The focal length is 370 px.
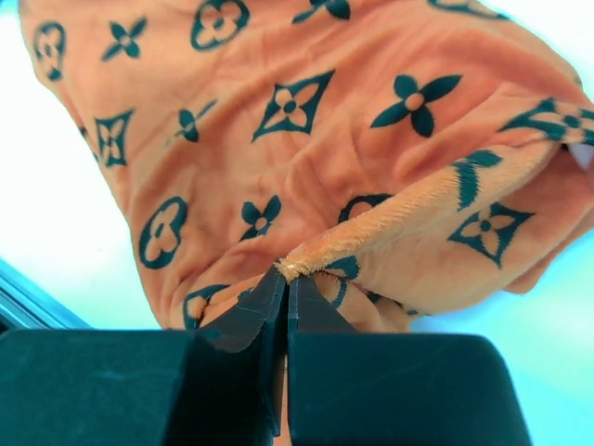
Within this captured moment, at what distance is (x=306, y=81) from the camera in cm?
27.8

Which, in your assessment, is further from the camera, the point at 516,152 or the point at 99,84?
the point at 99,84

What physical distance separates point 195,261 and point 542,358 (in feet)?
0.968

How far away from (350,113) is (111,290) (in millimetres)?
349

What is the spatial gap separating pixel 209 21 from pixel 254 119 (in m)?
0.109

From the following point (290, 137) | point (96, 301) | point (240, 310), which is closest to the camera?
point (240, 310)

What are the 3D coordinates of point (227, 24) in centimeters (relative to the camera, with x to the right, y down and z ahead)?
(-6.7, -16.9, 31.2)

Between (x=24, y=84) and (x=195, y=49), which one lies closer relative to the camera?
(x=195, y=49)

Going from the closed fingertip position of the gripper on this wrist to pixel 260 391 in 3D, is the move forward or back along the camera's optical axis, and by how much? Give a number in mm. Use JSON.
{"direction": "back", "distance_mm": 95}

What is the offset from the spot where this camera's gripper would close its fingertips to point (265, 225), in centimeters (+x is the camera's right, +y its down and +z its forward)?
(-2.3, -1.5, 11.4)

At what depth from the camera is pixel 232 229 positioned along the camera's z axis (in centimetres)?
27.6

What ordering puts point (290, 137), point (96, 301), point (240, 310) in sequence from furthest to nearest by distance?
point (96, 301) → point (290, 137) → point (240, 310)

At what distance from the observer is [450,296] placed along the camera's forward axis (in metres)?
0.222

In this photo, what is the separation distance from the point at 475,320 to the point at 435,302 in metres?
0.125

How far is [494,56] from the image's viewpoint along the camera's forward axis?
0.219 m

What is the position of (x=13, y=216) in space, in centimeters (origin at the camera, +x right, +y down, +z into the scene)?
(-39.6, -0.6, 48.9)

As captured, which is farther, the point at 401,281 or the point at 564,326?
the point at 564,326

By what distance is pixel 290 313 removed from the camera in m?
0.090

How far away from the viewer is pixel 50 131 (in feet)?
1.617

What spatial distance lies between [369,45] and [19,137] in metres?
0.515

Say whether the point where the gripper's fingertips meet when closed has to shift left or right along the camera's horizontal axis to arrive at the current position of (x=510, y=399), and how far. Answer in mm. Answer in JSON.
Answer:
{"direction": "right", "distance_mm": 23}

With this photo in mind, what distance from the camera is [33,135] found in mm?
501

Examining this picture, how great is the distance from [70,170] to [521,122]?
19.95 inches

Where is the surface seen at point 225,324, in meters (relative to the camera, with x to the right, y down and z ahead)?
(-0.018, 0.023, 0.081)

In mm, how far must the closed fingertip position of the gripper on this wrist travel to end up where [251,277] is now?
100

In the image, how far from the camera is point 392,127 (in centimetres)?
24.1

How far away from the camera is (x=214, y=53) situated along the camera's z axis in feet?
1.024
